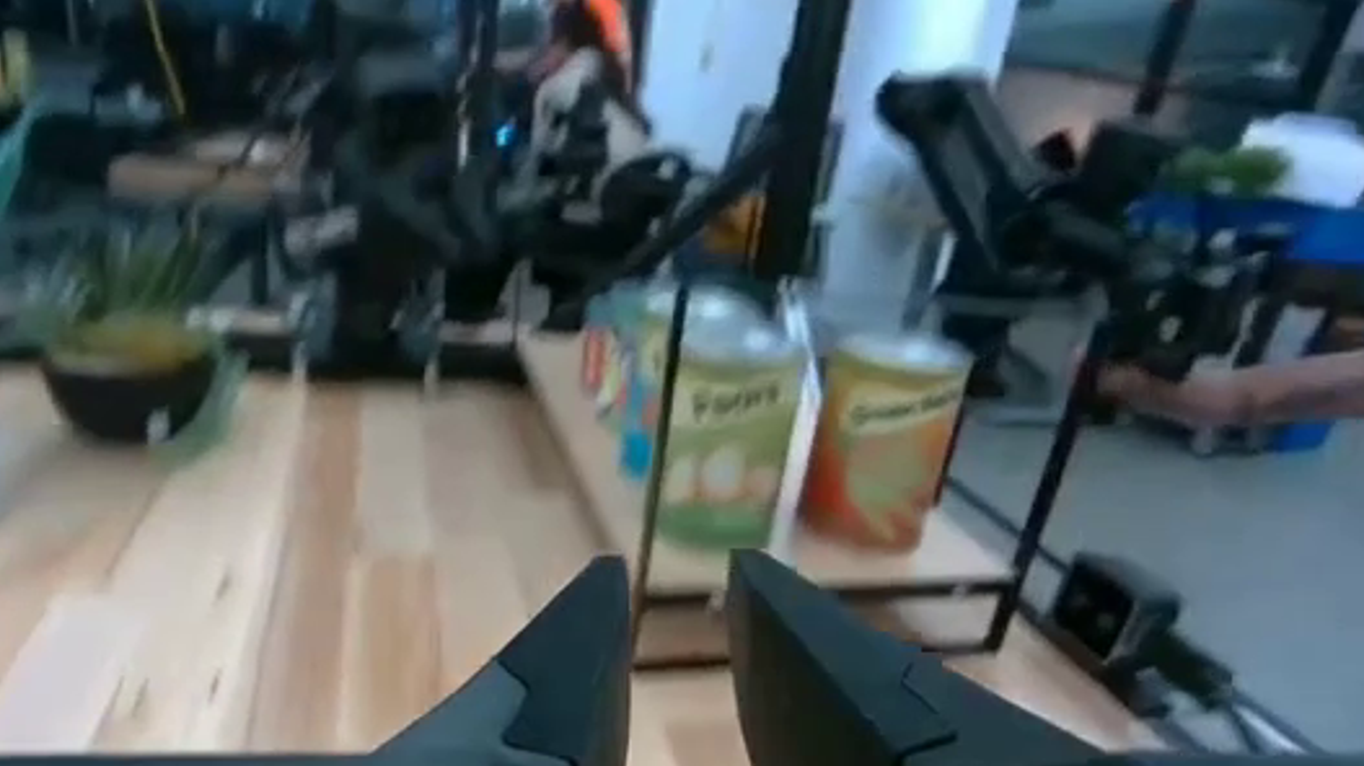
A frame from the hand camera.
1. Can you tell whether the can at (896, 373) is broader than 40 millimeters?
yes
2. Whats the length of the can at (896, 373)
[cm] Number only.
10.9
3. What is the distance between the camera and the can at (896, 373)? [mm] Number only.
398
